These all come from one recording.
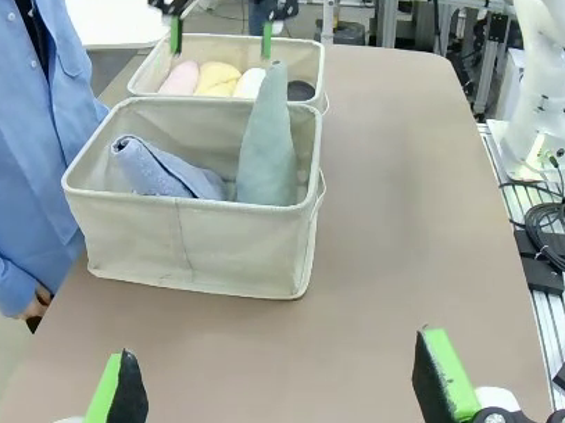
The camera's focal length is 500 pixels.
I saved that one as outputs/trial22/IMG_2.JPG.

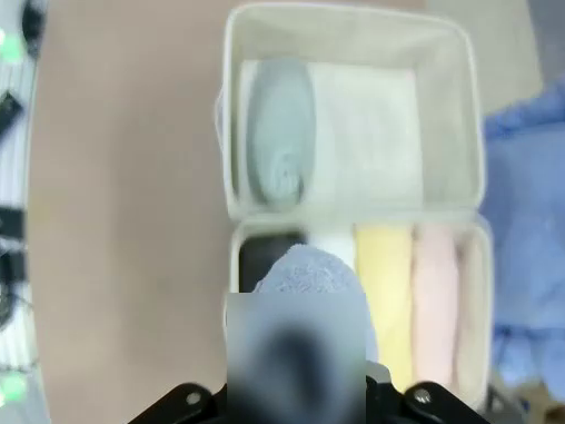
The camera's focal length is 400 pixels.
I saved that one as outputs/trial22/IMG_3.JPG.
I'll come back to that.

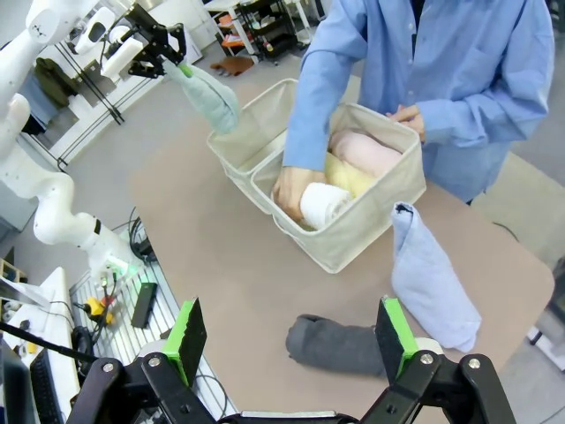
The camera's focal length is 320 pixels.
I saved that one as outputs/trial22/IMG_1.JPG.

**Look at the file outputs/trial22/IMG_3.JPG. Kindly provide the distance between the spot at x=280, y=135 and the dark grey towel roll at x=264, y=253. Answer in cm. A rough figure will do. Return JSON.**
{"value_cm": 13}

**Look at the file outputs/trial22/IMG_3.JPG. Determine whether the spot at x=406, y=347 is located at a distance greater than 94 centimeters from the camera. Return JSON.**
{"value": false}

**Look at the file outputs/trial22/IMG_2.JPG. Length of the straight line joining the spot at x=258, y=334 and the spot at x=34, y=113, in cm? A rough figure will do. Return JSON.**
{"value_cm": 47}

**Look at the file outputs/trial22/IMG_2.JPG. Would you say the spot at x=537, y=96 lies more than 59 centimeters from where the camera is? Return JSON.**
{"value": true}

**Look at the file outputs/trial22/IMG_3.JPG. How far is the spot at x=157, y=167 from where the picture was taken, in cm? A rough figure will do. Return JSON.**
{"value_cm": 51}

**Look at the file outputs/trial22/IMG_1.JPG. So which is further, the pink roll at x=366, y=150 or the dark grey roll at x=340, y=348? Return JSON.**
{"value": "pink roll"}

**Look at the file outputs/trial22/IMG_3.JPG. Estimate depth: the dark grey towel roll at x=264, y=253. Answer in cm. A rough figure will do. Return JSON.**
{"value_cm": 43}

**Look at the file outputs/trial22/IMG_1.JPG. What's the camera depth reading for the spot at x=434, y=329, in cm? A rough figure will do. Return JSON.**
{"value_cm": 45}

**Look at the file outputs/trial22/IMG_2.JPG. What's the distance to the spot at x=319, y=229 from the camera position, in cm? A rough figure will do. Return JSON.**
{"value_cm": 68}

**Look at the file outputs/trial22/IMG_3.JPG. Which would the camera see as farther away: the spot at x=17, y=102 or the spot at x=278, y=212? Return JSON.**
{"value": "spot at x=17, y=102"}

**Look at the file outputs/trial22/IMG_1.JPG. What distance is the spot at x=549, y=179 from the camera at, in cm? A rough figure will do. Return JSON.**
{"value_cm": 139}

